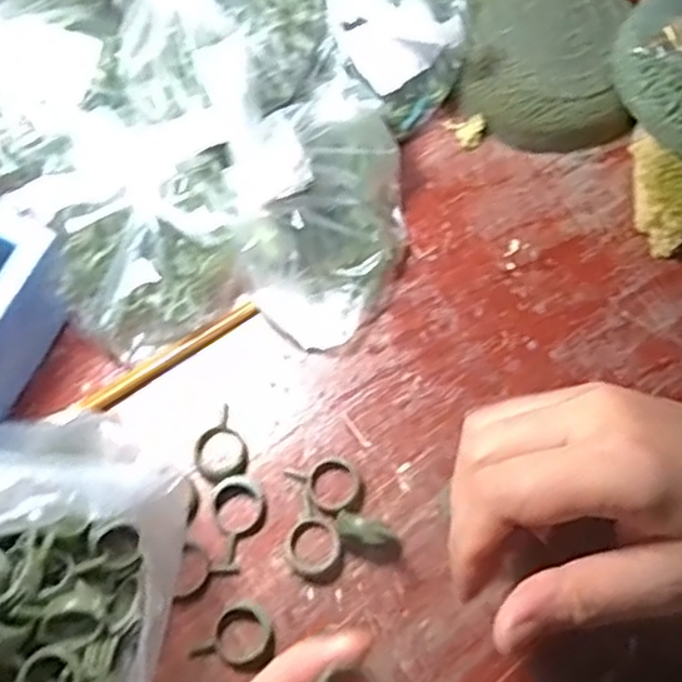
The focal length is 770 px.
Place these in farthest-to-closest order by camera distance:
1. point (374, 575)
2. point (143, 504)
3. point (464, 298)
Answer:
point (464, 298), point (374, 575), point (143, 504)

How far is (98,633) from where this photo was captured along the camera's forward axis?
1.036 feet

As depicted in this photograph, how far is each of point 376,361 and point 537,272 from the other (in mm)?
94

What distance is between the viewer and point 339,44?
1.231 feet

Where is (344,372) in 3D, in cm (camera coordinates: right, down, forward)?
(0.2, 1.4, 37.0)

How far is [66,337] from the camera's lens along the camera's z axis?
370mm

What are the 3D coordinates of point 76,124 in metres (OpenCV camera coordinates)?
(-0.123, -0.102, 0.358)

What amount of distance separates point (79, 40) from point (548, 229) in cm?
25.2

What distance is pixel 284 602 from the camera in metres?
0.339

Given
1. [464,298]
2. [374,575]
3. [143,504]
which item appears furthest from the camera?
[464,298]

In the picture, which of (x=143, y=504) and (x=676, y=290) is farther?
(x=676, y=290)

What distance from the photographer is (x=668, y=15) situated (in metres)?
0.367

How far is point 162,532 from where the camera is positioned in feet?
0.905

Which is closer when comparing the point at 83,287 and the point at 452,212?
the point at 83,287

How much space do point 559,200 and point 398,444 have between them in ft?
0.507

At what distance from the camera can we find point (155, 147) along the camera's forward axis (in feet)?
1.142

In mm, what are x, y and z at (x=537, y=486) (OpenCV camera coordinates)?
(64, 46, 253)

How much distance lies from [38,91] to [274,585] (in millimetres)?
248

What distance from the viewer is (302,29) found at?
0.353 m

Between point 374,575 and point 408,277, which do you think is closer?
point 374,575

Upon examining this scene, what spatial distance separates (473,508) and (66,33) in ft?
0.949

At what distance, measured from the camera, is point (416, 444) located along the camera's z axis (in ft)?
1.184

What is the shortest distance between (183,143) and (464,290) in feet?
0.499
